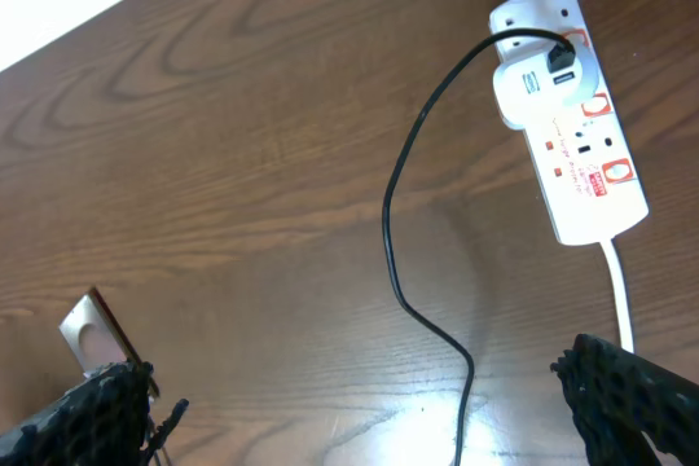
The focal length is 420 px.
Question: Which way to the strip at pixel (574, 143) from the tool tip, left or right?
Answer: Right.

